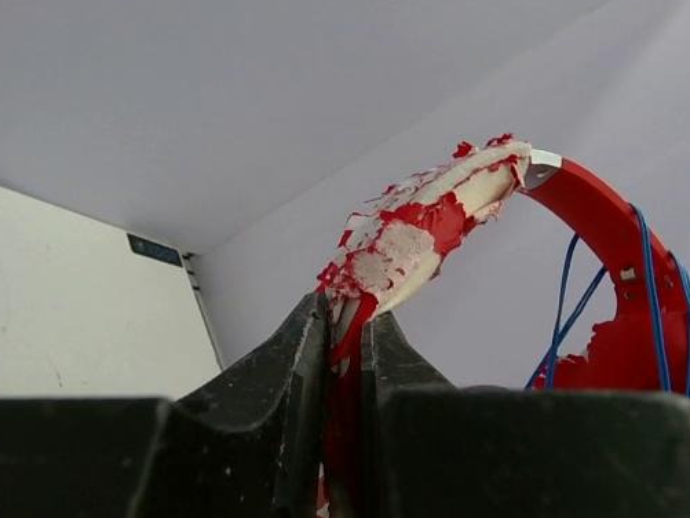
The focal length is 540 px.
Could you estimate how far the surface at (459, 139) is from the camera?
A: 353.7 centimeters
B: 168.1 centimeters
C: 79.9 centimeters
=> C: 79.9 centimeters
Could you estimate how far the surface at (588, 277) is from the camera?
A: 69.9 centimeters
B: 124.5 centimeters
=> A: 69.9 centimeters
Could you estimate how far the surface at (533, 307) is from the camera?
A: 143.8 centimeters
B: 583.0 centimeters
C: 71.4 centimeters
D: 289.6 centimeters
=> C: 71.4 centimeters
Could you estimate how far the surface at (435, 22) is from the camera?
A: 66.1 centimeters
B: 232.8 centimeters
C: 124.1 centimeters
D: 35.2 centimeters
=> A: 66.1 centimeters
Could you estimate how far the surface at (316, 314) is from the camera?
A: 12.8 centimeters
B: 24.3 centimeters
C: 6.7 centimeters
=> A: 12.8 centimeters
